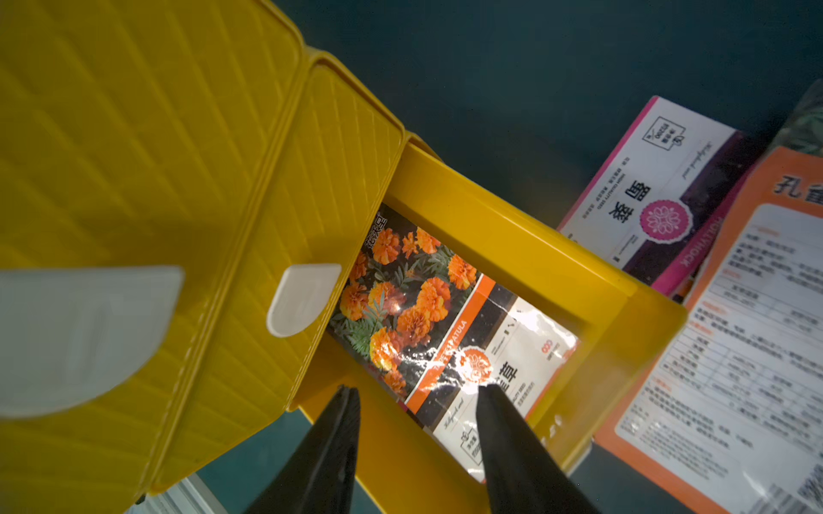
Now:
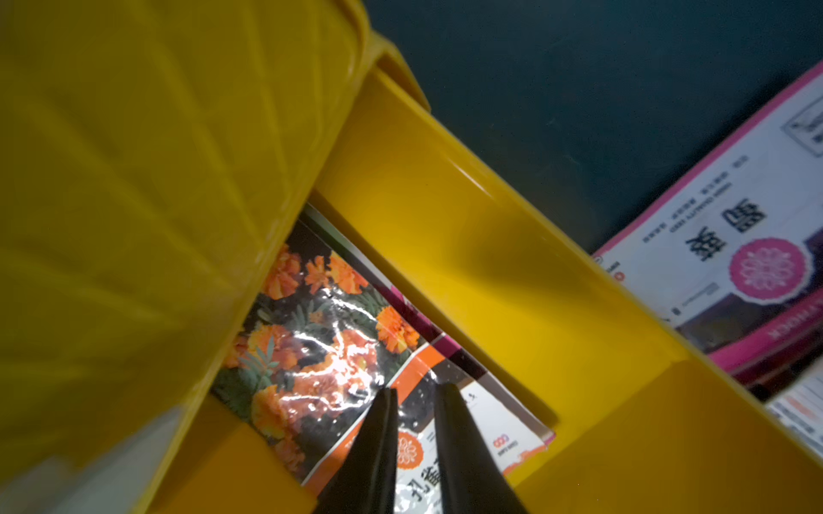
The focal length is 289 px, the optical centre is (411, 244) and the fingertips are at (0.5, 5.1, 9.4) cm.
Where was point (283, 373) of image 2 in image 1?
[390, 317]
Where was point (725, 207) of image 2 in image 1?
[625, 188]
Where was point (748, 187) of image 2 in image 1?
[635, 174]
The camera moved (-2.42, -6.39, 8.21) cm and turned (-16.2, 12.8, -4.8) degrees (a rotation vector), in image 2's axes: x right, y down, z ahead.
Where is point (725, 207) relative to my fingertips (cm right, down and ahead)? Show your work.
Match in image 1: (625, 188)
Lens distortion: small
With the camera's turn undone = (625, 188) rotated by (16.2, -12.8, 4.8) degrees = (558, 125)
Disparity in x = 558 - 725 = -167 px
Pixels from centre = 558 - 411 = 147 px
Depth = (focal length * move right - pixels from centre * move ahead) / disparity = (289 * (-2.42) - 147 * 8.21) / (-167) = (-699.38 - 1206.87) / (-167) = -1906.25 / (-167) = 11.4 cm
Right of the camera ~ 12.4 cm
Down from the camera ~ -1.3 cm
From the fingertips = (right, down, depth) - fingertips = (12.4, -1.3, 11.4) - (0.5, 5.1, 9.4) = (11.9, -6.4, 2.0) cm
Between the fingers? no
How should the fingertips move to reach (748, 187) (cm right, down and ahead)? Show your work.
Match in image 1: (635, 174)
Lens distortion: small
With the camera's turn undone = (635, 174) rotated by (16.2, -12.8, 4.8) degrees = (569, 112)
Disparity in x = 569 - 748 = -179 px
Pixels from centre = 569 - 411 = 158 px
Depth = (focal length * move right - pixels from centre * move ahead) / disparity = (289 * (-2.42) - 158 * 8.21) / (-179) = (-699.38 - 1297.18) / (-179) = -1996.56 / (-179) = 11.2 cm
Right of the camera ~ 13.1 cm
Down from the camera ~ -2.0 cm
From the fingertips = (right, down, depth) - fingertips = (13.1, -2.0, 11.2) - (0.5, 5.1, 9.4) = (12.6, -7.1, 1.8) cm
Between the fingers? no
